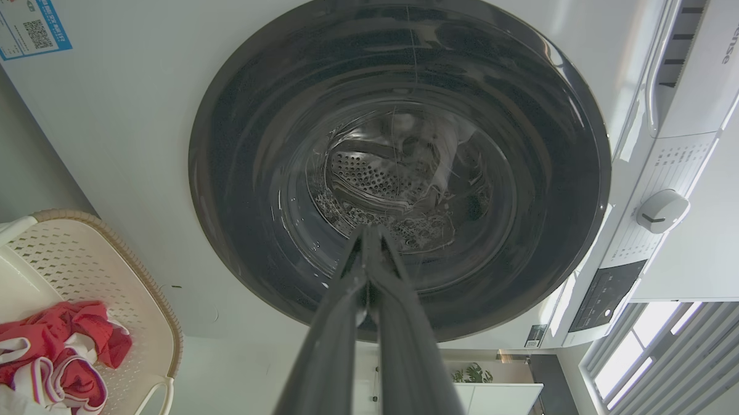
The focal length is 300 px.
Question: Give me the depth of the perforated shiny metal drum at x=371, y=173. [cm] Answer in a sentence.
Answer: The perforated shiny metal drum at x=371, y=173 is at a depth of 43.0 cm.

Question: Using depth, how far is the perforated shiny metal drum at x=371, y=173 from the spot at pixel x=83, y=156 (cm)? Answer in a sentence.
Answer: The direct distance between the perforated shiny metal drum at x=371, y=173 and the spot at pixel x=83, y=156 works out to 38.7 cm.

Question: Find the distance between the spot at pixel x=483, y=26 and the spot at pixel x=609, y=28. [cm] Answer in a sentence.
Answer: The segment joining the spot at pixel x=483, y=26 and the spot at pixel x=609, y=28 has a length of 11.9 cm.

